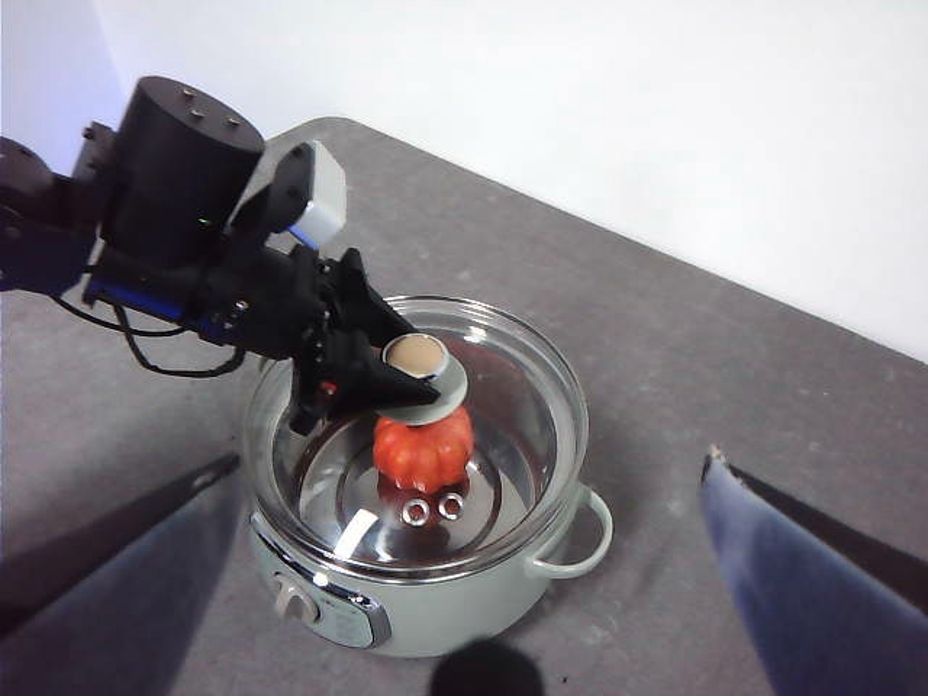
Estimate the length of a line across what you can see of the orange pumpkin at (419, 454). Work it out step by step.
True size ≈ 7.8 cm
Edges: (375, 461), (474, 447)
Size in pixels = √((474 − 375)² + (461 − 447)²) = 100 px
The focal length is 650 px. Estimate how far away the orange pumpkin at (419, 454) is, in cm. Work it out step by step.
Distance = focal length × true size / size in pixels = 650 × 7.8 / 100 = 50.7 cm
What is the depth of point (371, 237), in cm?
85.0
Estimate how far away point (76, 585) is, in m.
0.080
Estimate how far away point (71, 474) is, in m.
0.583
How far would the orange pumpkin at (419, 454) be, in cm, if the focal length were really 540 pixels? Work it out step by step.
Distance = focal length × true size / size in pixels = 540 × 7.8 / 100 = 42.1 cm
